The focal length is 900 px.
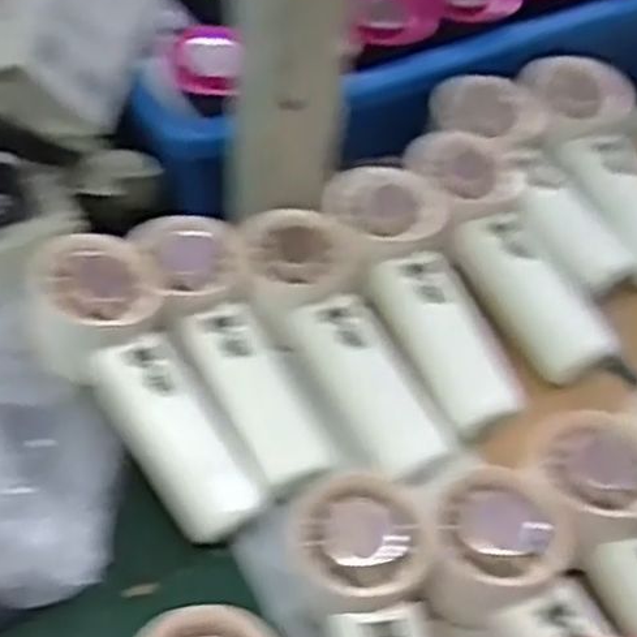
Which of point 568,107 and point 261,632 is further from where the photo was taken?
point 568,107

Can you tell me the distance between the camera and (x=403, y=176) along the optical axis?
521 mm

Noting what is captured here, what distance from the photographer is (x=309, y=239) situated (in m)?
0.49

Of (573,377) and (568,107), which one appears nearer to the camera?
(573,377)

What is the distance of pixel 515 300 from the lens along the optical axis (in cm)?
49.7

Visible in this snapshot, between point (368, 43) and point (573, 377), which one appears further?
point (368, 43)

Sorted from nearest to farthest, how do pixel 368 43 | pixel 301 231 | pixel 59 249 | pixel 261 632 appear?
pixel 261 632, pixel 59 249, pixel 301 231, pixel 368 43

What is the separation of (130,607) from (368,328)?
0.18 m

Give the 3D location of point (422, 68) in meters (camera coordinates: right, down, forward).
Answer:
(0.060, -0.145, 0.578)

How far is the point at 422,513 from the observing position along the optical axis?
379 mm

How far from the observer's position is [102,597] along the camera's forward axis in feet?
1.29

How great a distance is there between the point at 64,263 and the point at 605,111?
1.130ft

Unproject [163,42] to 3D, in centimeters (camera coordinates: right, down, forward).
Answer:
(-9.0, -15.4, 54.1)

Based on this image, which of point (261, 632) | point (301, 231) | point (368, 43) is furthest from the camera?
point (368, 43)

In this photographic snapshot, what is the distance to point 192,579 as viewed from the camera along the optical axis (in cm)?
40.3

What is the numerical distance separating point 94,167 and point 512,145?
0.25m

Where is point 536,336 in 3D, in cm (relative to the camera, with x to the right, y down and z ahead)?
(11.5, 1.2, 49.5)

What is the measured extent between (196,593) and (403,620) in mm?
103

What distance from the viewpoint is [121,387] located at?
1.361 feet

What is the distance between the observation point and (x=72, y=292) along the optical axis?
16.54 inches

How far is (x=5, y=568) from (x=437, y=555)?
0.18 meters

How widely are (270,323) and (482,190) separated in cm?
15.1

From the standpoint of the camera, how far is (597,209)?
54.7 centimetres
